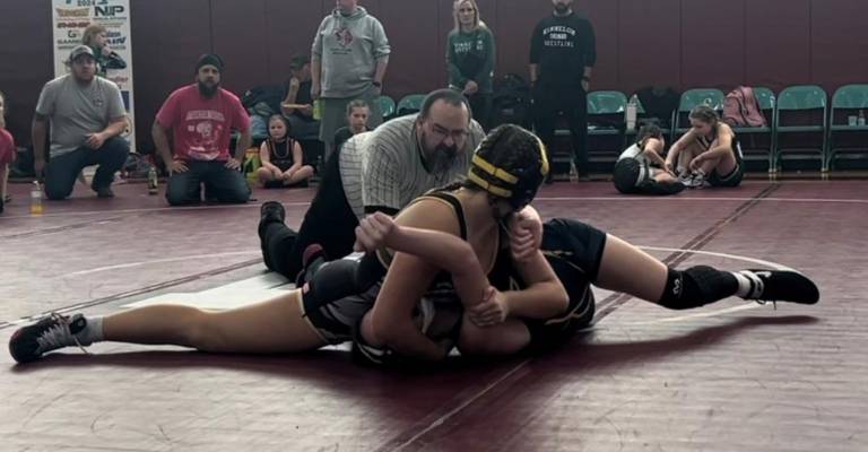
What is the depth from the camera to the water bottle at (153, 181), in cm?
1279.7
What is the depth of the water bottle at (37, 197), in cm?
1104.7
